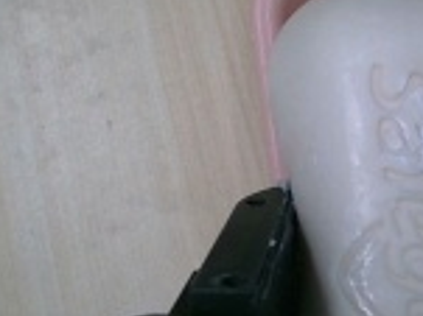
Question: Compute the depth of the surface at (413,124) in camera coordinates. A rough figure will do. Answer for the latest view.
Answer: Approximately 7 centimetres

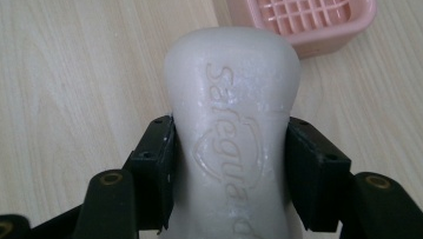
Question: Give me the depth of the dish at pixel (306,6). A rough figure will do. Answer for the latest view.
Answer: Approximately 18 centimetres

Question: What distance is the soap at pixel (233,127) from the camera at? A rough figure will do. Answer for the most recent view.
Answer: Approximately 7 centimetres

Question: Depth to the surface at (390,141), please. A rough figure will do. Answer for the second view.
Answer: Approximately 19 centimetres

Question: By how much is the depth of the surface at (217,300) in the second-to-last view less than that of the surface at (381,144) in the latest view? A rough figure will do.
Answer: 12 centimetres

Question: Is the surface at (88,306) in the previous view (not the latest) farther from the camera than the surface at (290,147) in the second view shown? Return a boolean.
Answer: True

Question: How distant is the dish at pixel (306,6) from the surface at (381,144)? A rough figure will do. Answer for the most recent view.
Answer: Approximately 11 centimetres

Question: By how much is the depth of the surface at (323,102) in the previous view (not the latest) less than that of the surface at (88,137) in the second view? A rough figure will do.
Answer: 9 centimetres

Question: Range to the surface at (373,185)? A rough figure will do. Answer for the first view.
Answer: Approximately 7 centimetres

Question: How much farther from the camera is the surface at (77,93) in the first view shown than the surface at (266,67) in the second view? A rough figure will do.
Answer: 12 centimetres

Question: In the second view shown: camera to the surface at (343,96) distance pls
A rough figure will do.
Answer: Approximately 19 centimetres

